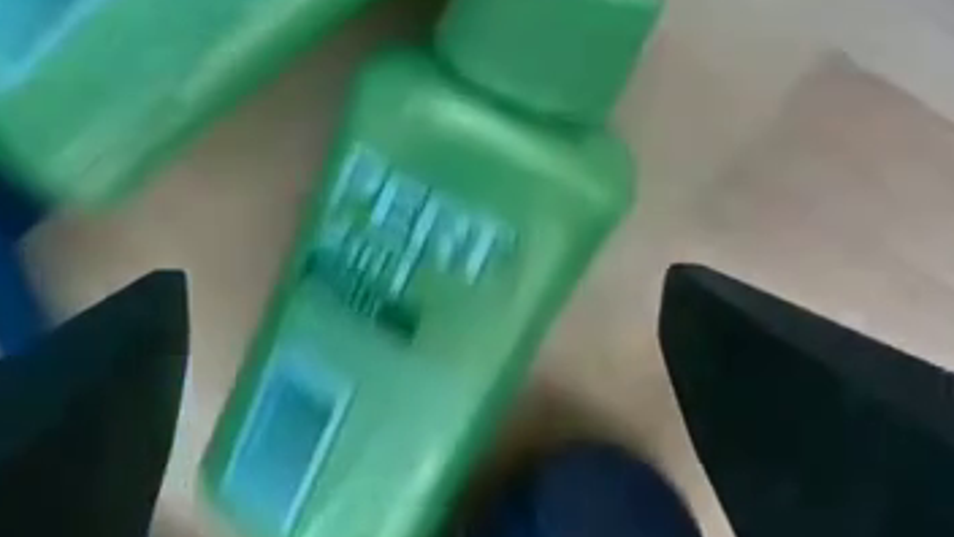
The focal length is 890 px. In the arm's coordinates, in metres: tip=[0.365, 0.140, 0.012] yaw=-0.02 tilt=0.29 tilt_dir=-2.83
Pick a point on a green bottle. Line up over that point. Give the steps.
Green bottle: pixel (470, 207)
Spot straight below the gripper: (445, 318)
Error right in the picture ≈ 0.003 m
Error up in the picture ≈ 0.018 m
Picture right, in the arm's axes = (cos(yaw), sin(yaw)) = (cos(-0.02), sin(-0.02)) = (1.000, -0.020)
Picture up, in the arm's axes = (-sin(yaw), cos(yaw)) = (0.020, 1.000)
Move = error right · picture right + error up · picture up = 0.003 · (1.000, -0.020) + 0.018 · (0.020, 1.000) = (0.003, 0.018) m
New position = tip + move = (0.365, 0.140) + (0.003, 0.018) = (0.368, 0.158) m
Distance to move = √(0.003² + 0.018²) = 0.018 m
Lined up before moving (within 0.02 m)? 0.018 < 0.02, so yes
